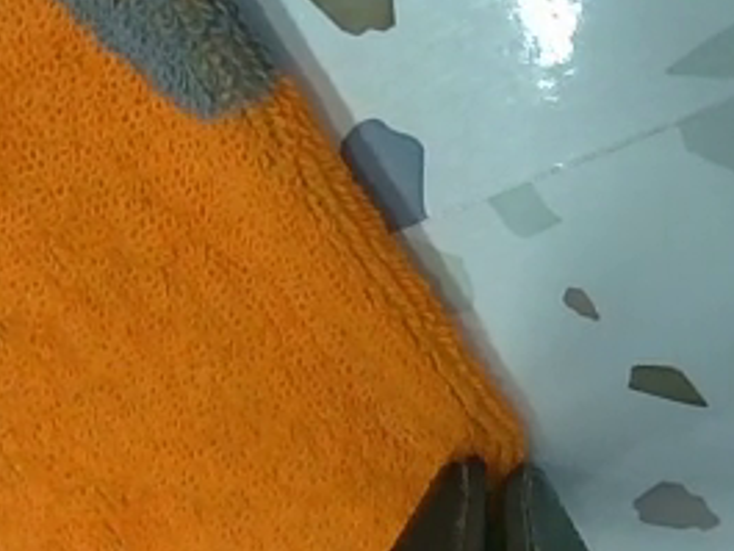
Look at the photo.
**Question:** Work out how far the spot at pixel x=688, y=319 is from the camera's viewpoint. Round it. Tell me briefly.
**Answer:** Maybe 12 cm.

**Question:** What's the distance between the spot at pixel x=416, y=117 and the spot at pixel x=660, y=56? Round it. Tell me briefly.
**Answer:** approx 3 cm

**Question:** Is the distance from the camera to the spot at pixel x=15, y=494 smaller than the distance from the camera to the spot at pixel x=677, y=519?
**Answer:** No.

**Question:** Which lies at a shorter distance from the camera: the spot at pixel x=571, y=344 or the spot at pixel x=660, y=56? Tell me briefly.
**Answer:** Going with the spot at pixel x=660, y=56.

